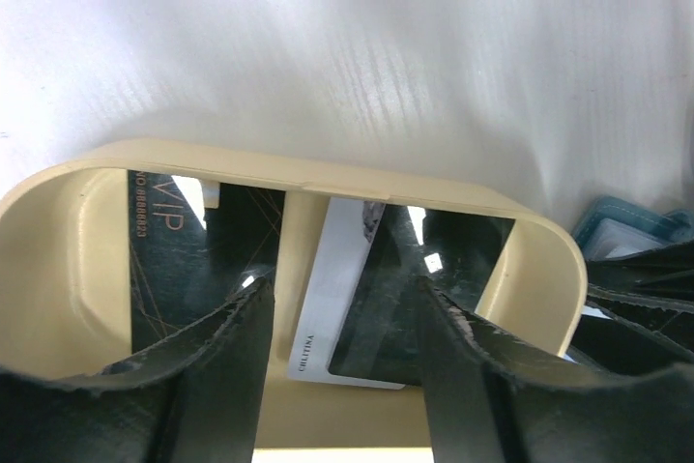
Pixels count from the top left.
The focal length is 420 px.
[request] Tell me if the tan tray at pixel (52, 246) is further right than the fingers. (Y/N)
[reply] N.
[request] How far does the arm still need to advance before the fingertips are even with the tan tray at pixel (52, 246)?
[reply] Looks like 6 mm.
